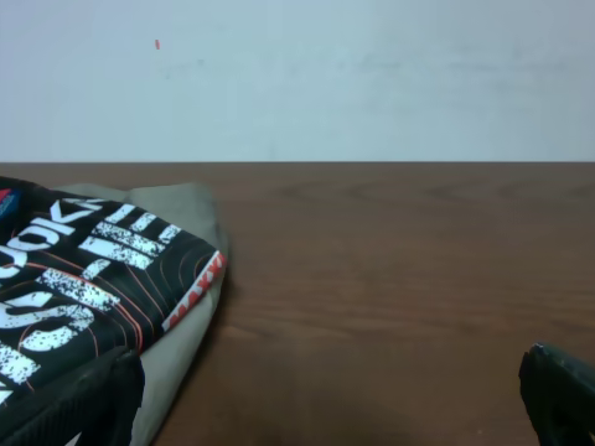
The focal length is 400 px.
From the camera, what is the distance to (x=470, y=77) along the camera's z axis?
53.5 centimetres

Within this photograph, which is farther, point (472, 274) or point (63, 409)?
point (472, 274)

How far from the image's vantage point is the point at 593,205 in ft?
1.57

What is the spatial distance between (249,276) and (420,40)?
0.38 meters

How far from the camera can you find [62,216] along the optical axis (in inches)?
12.13

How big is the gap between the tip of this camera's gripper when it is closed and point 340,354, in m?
0.22

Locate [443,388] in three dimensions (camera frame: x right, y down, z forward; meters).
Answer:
(0.102, 0.116, 0.272)

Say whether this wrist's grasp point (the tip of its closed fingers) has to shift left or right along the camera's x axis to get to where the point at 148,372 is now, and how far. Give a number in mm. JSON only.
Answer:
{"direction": "left", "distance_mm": 99}

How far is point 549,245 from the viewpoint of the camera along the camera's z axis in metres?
0.41

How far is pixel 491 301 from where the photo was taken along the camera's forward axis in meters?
0.34

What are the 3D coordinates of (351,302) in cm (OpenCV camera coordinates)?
(4.8, 7.0, 35.1)

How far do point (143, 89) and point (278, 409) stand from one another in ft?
1.59

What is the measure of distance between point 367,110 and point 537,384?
526 millimetres

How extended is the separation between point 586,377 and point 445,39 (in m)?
0.54

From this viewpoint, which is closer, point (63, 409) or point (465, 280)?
point (63, 409)

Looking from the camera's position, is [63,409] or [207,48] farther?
[207,48]

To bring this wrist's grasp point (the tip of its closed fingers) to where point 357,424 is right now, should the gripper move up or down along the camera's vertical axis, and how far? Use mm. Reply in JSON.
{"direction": "down", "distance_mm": 95}

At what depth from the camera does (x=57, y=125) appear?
622 mm

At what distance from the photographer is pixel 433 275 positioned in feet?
1.24

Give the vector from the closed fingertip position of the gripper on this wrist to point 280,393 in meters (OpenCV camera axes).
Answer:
(-0.019, 0.083, 0.182)

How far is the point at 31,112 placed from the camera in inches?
24.22

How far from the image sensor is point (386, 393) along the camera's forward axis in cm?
27.2

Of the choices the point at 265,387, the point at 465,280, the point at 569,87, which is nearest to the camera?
the point at 265,387

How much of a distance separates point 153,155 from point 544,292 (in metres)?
0.55

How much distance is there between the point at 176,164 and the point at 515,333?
0.51 meters

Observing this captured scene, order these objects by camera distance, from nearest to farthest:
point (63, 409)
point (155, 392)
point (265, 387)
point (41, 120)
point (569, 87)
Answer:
point (63, 409), point (155, 392), point (265, 387), point (569, 87), point (41, 120)

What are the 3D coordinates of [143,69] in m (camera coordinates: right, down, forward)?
(-0.210, -0.210, 0.570)
